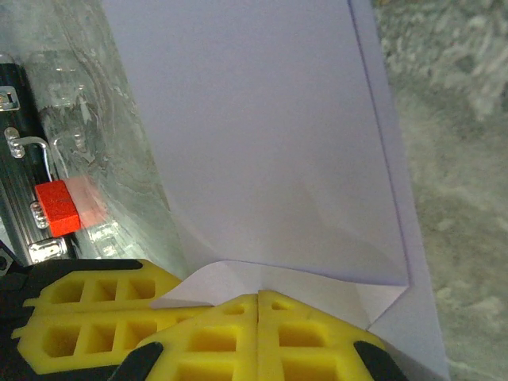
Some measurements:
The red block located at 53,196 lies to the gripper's left.
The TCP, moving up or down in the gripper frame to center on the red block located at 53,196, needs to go 87 mm down.
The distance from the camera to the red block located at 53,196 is 358 mm.
